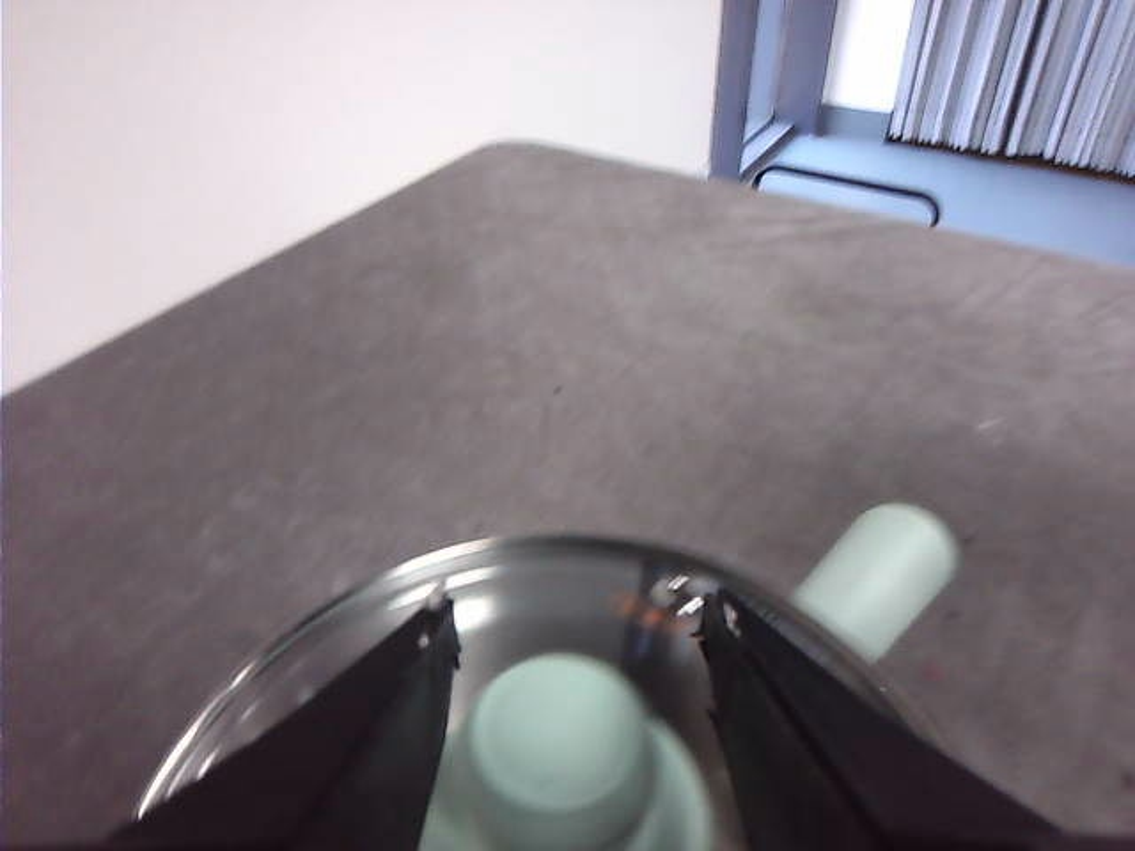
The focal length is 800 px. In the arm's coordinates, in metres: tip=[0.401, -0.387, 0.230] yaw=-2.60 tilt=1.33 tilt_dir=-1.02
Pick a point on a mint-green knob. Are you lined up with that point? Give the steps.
Mint-green knob: pixel (557, 734)
Going straight down, the gripper lands at: (584, 637)
Error right in the image ≈ -0.004 m
Error up in the image ≈ -0.019 m
Image right, in the arm's axes = (cos(yaw), sin(yaw)) = (cos(-2.60), sin(-2.60)) = (-0.857, -0.516)
Image up, in the arm's axes = (-sin(yaw), cos(yaw)) = (0.516, -0.857)
Move = error right × image right + error up × image up = -0.004 × (-0.857, -0.516) + (-0.019) × (0.516, -0.857) = (-0.006, 0.018) m
Goal = tip + move = (0.401, -0.387) + (-0.006, 0.018) = (0.395, -0.369) m
Length of the move = √((-0.006)² + 0.018²) = 0.019 m
Lined up (within 0.02 m)? 0.019 < 0.02, so yes
